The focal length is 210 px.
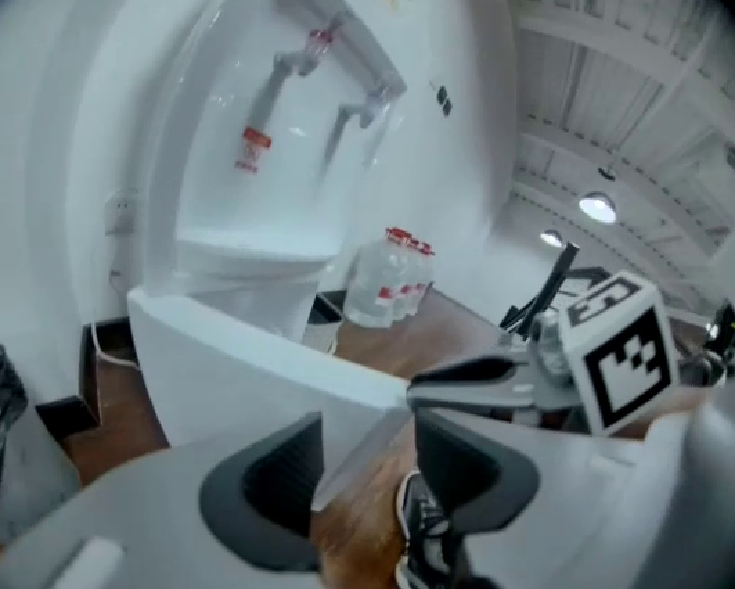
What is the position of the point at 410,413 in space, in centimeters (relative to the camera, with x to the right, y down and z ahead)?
(3.8, 10.2, 16.2)

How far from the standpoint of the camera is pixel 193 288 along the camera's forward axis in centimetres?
17.0

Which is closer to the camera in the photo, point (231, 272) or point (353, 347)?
point (231, 272)

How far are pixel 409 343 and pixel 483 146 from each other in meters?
2.159

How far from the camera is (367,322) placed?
1.090 m

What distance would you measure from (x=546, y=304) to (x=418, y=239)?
62.25 inches

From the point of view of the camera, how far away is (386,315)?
3.674 feet

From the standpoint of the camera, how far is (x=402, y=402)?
163 millimetres

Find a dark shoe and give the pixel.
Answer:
(424, 542)

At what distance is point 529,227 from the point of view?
4.253 metres

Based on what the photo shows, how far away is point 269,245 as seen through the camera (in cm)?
21.8

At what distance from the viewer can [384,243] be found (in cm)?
103.6

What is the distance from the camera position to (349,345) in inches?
35.12

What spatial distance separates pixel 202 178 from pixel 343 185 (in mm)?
206

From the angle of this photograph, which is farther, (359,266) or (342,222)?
(359,266)

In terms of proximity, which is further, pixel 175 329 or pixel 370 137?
pixel 370 137

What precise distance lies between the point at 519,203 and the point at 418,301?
486.6 centimetres

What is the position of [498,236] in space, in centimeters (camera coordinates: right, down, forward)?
(319.5, -144.9, 460.2)
